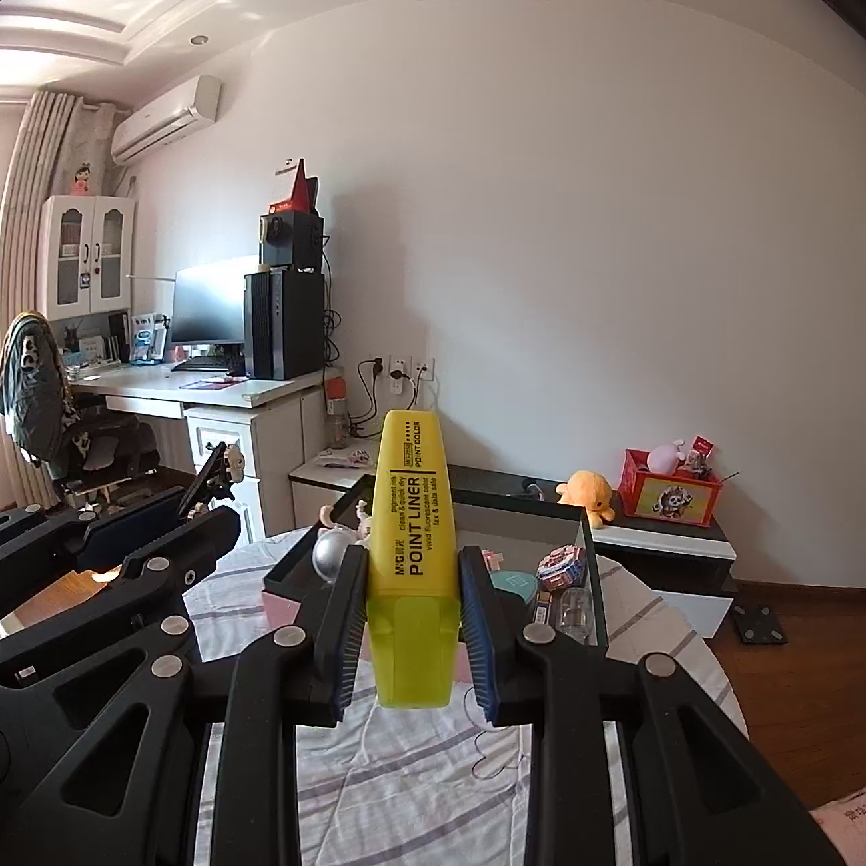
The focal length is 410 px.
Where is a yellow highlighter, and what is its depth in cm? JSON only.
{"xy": [412, 527], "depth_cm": 10.8}
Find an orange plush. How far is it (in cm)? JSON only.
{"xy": [588, 493], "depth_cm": 113.3}
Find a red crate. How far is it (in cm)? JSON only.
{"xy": [675, 497], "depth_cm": 111.4}
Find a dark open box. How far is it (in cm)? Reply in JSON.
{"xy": [518, 503], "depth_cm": 47.8}
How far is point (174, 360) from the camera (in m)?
1.823
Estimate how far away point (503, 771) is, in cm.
21.0
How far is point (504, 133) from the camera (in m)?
1.113
